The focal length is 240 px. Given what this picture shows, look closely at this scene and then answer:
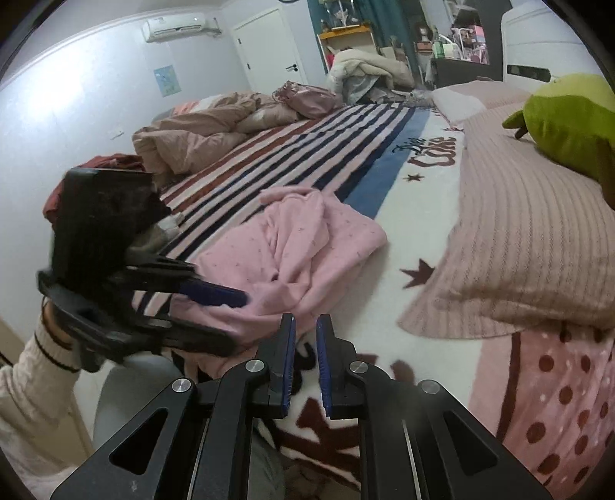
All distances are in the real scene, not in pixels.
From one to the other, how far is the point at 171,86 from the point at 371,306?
10.276ft

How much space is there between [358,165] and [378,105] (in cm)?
87.5

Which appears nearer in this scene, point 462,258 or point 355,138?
point 462,258

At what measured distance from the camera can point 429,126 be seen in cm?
59.3

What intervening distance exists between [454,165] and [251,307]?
450 mm

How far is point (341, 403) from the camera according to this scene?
0.064 m

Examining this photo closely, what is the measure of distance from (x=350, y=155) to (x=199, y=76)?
119.21 inches

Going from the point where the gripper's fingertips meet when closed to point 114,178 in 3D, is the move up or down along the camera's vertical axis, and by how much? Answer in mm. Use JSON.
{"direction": "up", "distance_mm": 92}

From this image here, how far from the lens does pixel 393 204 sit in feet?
1.094

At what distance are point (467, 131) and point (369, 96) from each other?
1.409 meters

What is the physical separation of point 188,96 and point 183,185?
2.461m

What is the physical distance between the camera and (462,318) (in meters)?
0.164

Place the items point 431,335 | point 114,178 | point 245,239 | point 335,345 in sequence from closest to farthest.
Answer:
point 335,345 → point 114,178 → point 431,335 → point 245,239

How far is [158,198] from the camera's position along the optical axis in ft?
1.538

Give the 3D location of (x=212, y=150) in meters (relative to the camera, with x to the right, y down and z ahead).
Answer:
(-0.356, -0.438, 0.809)

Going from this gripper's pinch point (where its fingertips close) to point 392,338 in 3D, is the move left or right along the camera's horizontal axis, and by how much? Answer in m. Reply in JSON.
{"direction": "right", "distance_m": 0.075}

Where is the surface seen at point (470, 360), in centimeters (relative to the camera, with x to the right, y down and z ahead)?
(13.2, 7.8, 14.0)

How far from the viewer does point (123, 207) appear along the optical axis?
0.136m

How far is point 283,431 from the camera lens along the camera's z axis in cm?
16.3

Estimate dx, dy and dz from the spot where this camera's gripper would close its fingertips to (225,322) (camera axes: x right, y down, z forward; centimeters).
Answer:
(-5.8, 0.8, 3.5)

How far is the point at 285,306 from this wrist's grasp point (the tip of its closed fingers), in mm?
50

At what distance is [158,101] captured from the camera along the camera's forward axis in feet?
6.011

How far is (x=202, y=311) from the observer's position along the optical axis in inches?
6.78

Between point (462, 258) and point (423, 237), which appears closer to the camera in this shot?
point (462, 258)

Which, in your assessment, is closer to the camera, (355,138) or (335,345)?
(335,345)

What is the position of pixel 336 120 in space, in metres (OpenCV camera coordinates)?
(0.143, -0.609, 0.883)

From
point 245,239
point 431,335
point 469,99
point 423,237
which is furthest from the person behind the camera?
point 469,99
